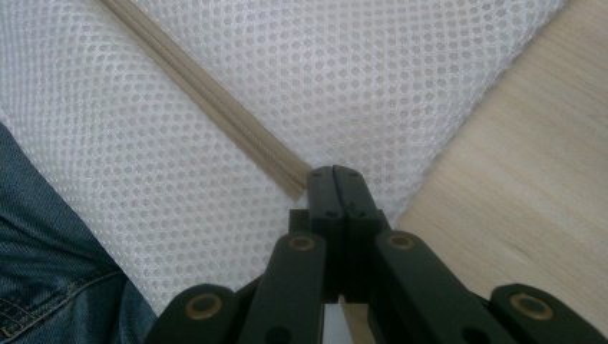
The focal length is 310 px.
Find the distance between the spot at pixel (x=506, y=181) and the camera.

around 103 mm

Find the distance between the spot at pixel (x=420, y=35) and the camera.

around 106 mm

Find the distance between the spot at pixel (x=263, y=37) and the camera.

around 98 mm

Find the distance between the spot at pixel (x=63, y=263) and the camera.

around 216 mm

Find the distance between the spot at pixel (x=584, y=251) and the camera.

around 98 mm

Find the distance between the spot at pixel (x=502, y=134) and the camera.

around 104 mm

